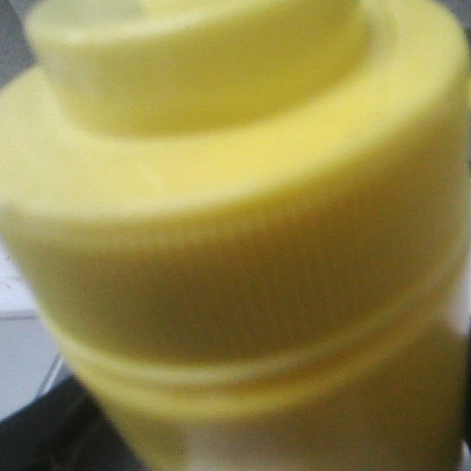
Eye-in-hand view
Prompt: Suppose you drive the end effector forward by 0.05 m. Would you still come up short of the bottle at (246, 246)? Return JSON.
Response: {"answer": true}

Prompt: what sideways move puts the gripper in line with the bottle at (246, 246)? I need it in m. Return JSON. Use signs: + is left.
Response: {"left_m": 0.023}

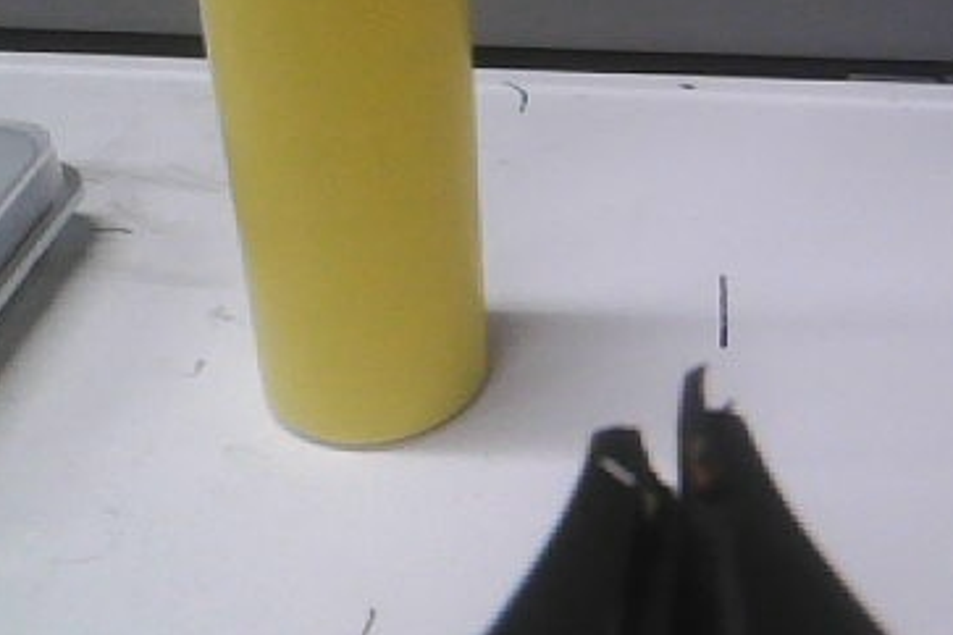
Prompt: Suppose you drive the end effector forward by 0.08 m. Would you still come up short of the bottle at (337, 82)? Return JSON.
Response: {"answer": true}

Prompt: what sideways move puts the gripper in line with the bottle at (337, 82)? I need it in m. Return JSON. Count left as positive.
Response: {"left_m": 0.074}

